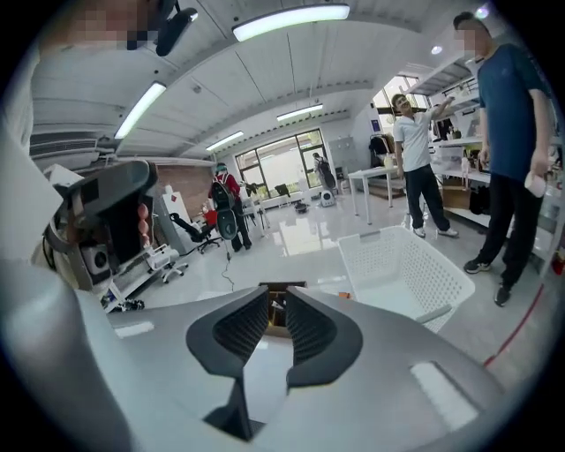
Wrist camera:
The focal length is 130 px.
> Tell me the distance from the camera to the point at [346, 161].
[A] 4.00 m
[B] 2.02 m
[A] 4.00 m
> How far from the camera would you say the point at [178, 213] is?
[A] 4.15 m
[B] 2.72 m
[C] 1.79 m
[B] 2.72 m
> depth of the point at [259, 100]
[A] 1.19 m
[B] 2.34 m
[B] 2.34 m
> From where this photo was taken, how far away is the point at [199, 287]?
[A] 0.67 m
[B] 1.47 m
[B] 1.47 m
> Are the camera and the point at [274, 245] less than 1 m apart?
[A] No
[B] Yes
[A] No
